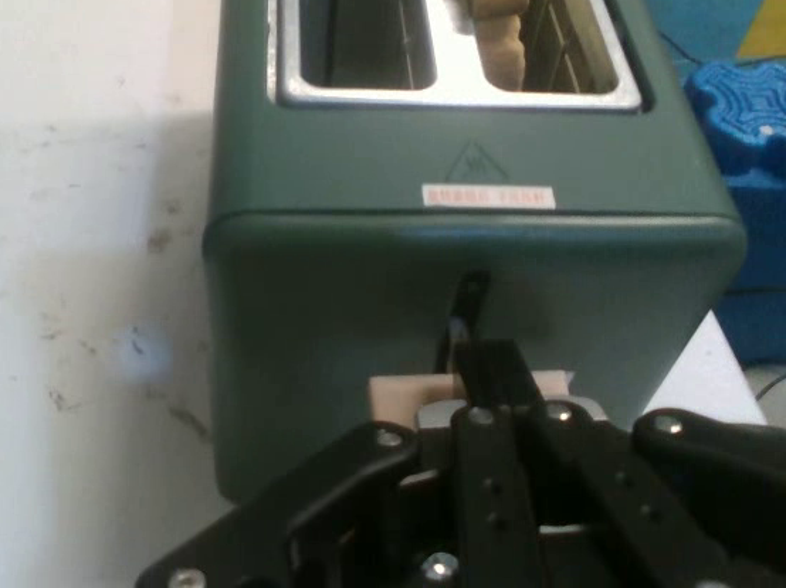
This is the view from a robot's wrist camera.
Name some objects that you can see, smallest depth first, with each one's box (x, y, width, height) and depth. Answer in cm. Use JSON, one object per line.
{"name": "bread slice", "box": [475, 16, 50, 75], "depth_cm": 23.9}
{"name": "blue toy block", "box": [685, 62, 101, 299], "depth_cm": 77.5}

